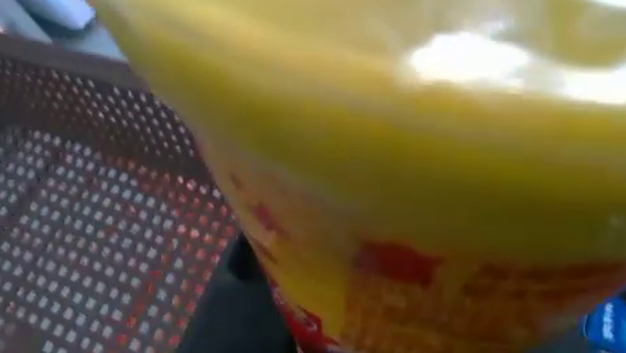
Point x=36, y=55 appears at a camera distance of 28.7 centimetres.
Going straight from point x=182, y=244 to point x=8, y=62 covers 16.6 centimetres.
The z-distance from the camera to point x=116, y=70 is 27.5 centimetres.
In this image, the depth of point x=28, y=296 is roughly 28.5 centimetres.
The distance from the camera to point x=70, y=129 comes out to 32.4 centimetres.
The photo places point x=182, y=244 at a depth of 28.6 centimetres.
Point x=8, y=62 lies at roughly 29.5 centimetres from the camera.
